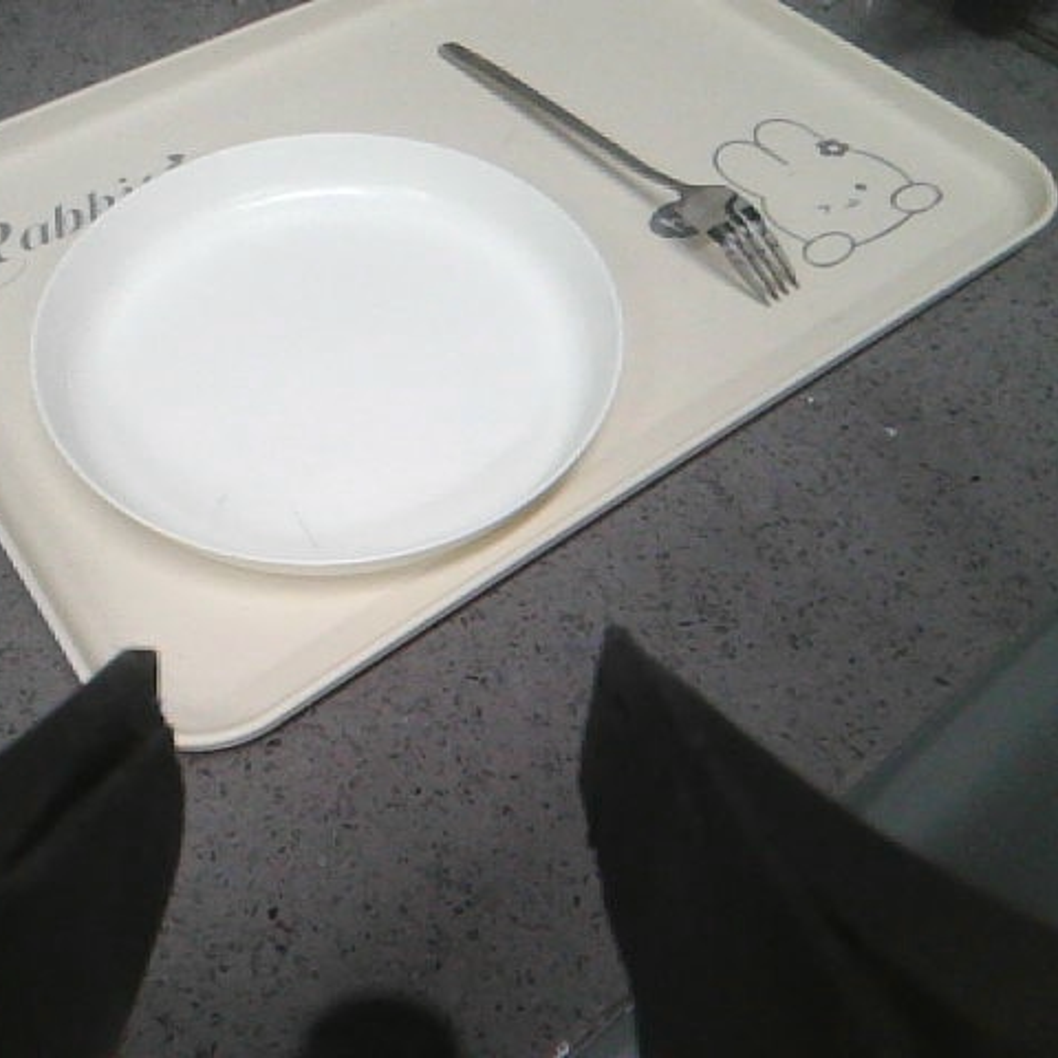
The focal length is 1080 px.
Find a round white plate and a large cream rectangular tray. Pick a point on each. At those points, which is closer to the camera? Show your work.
Round white plate: at (329, 351), depth ≈ 35.4 cm
Large cream rectangular tray: at (898, 197), depth ≈ 39.7 cm
Compare the depths: 35.4 < 39.7
Closer to the camera: round white plate
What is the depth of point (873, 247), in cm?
38.2
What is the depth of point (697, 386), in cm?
34.6
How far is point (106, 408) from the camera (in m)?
0.339
